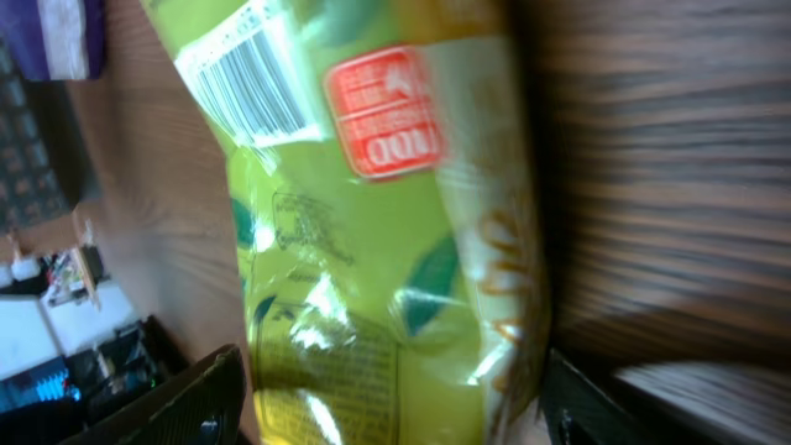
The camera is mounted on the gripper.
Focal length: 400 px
Operator: Would a rightward swipe starting at the purple plastic-wrapped packet at 51,29, as seen by the camera, head toward the green packet at 355,94?
[A] no
[B] yes
Robot: [B]
Operator: From the camera's view, to catch the purple plastic-wrapped packet at 51,29 before it topples sideways into the green packet at 355,94, put the support on its right or left side?
[A] right
[B] left
Robot: [A]
